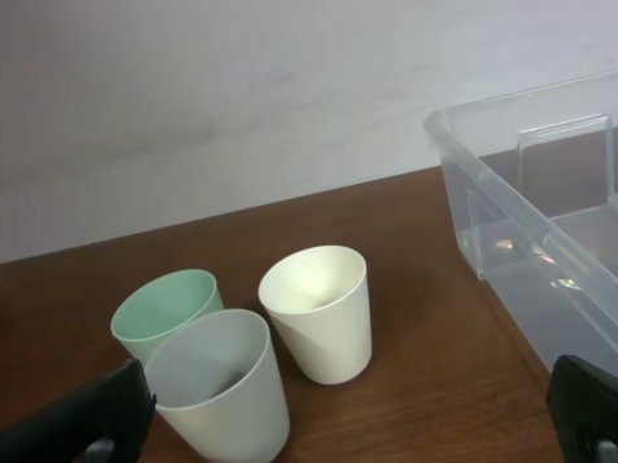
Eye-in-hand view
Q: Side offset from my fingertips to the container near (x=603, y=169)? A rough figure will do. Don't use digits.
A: right by twenty-five centimetres
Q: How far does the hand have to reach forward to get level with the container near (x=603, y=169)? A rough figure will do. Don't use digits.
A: thirty-three centimetres
